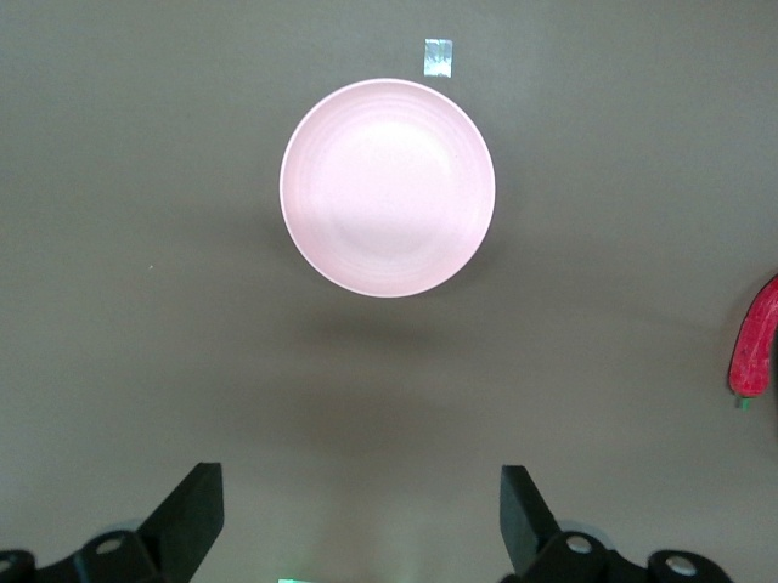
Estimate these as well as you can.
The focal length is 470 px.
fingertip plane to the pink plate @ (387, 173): 295 millimeters
